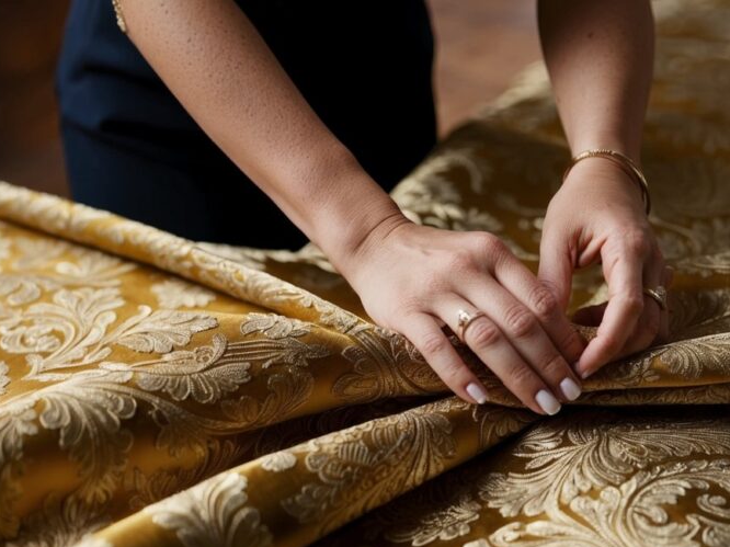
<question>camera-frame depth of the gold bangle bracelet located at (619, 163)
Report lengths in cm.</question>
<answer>~109.2 centimetres</answer>
